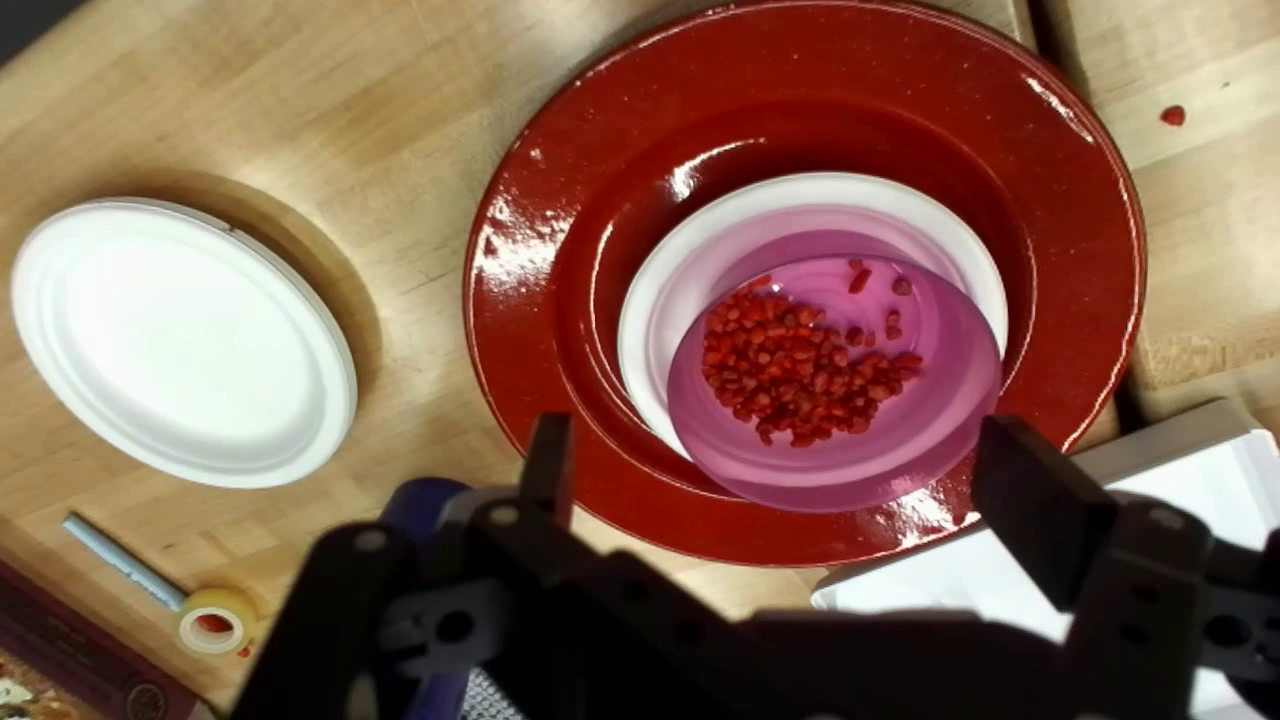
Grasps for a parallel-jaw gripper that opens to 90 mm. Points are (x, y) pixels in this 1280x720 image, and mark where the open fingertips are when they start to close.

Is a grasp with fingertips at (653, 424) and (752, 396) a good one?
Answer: Yes

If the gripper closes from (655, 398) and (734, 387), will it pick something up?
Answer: Yes

